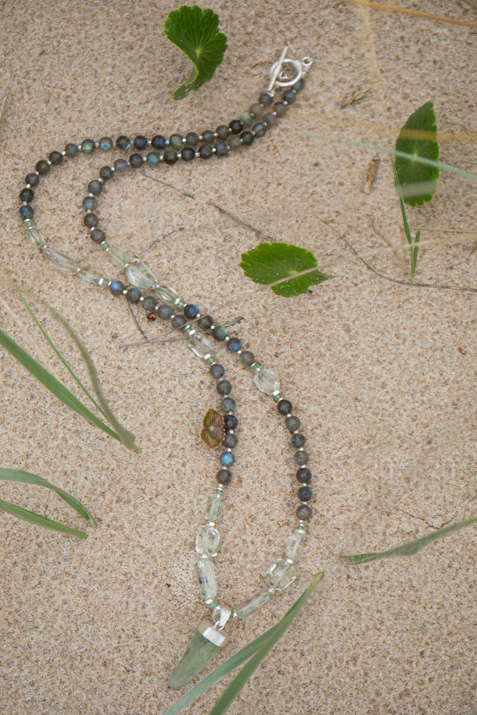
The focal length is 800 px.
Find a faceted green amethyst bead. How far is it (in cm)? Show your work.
Position in the image: (206, 579)
Opposite edges: (203, 556), (209, 602)
Apparent size = √((209 - 203)² + (602 - 556)²) = 46 px
True size ≈ 2.0 cm
Depth = focal length · true size / apparent size = 800 · 2.0 / 46 = 34.8 cm
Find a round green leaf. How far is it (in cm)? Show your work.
Position in the image: (282, 268)
Opposite edges: (242, 259), (332, 277)
Apparent size = √((332 - 242)² + (277 - 259)²) = 92 px
True size ≈ 4.0 cm
Depth = focal length · true size / apparent size = 800 · 4.0 / 92 = 34.8 cm
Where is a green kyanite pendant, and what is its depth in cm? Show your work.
Position in the image: (199, 651)
Opposite edges: (172, 687), (228, 610)
Apparent size = √((228 - 172)² + (687 - 610)²) = 95 px
True size ≈ 4.2 cm
Depth = focal length · true size / apparent size = 800 · 4.2 / 95 = 35.4 cm
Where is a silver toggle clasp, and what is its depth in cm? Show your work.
Position in the image: (282, 75)
Opposite edges: (267, 87), (307, 56)
Apparent size = √((307 - 267)² + (87 - 56)²) = 51 px
True size ≈ 2.4 cm
Depth = focal length · true size / apparent size = 800 · 2.4 / 51 = 37.6 cm
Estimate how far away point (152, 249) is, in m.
0.38
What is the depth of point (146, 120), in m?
0.39
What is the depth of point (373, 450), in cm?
36.7
